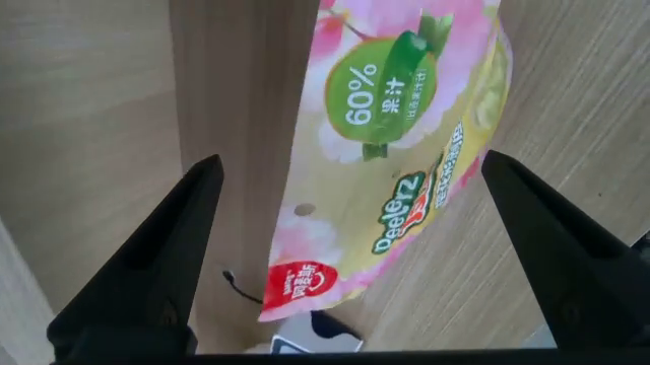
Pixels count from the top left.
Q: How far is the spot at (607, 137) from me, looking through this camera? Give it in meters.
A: around 0.217 meters
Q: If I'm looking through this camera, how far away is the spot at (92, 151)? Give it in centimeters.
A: around 30.8 centimeters
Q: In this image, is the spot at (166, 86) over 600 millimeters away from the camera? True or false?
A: false
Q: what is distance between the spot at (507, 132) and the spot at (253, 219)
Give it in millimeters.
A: around 318 millimeters
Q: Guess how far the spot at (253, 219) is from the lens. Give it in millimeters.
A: around 446 millimeters
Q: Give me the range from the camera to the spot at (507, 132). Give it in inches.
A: around 9.7 inches
